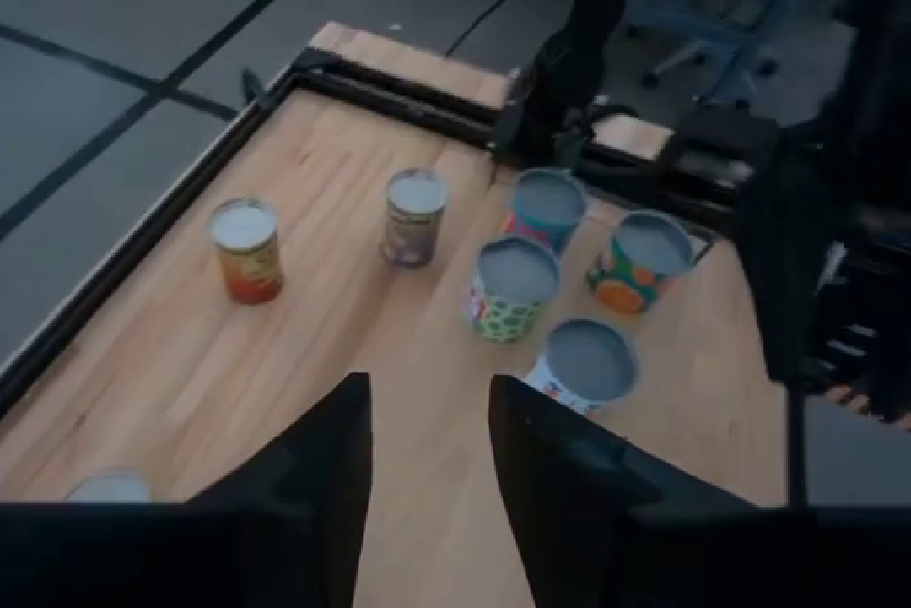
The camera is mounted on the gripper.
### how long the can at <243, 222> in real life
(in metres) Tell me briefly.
0.112 m.

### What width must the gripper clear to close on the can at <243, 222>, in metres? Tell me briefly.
Something like 0.058 m.

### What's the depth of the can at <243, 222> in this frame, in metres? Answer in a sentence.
It's about 0.547 m away.

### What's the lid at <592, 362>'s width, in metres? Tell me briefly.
0.062 m or so.

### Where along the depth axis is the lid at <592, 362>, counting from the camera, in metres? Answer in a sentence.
It's roughly 0.376 m from the lens.

